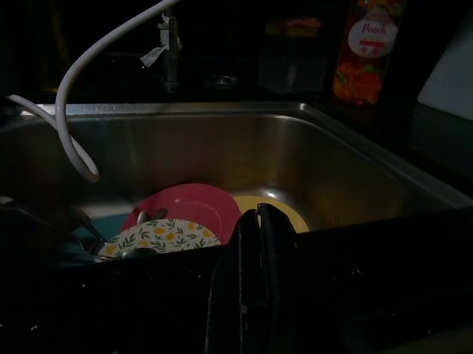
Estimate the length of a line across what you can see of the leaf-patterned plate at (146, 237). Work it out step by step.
Real size ≈ 16.3 cm
Opposite edges: (110, 240), (211, 232)
Size in the image = √((211 - 110)² + (240 - 232)²) = 101 px
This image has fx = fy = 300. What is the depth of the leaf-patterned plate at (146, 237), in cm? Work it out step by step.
Depth = focal length · real size / size in the image = 300 · 16.3 / 101 = 48.4 cm
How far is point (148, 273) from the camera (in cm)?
17.1
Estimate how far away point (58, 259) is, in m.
0.461
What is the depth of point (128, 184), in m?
0.570
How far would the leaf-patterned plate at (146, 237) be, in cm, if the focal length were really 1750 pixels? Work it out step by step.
Depth = focal length · real size / size in the image = 1750 · 16.3 / 101 = 282.4 cm
